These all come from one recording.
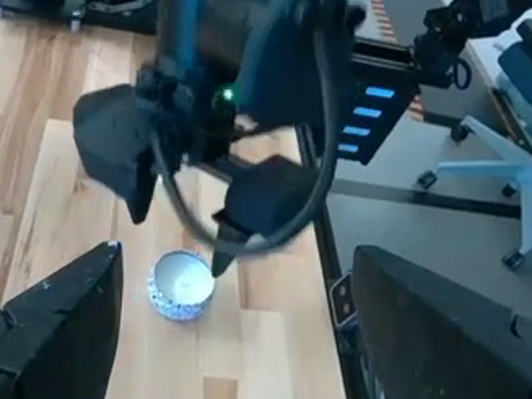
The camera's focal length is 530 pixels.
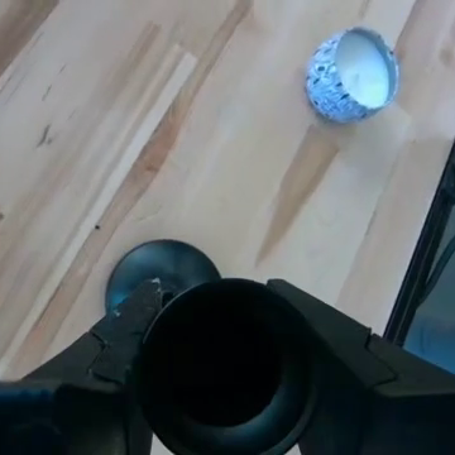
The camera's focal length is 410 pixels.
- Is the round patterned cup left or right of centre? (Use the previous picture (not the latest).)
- left
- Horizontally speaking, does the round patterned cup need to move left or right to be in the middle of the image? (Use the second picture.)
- left
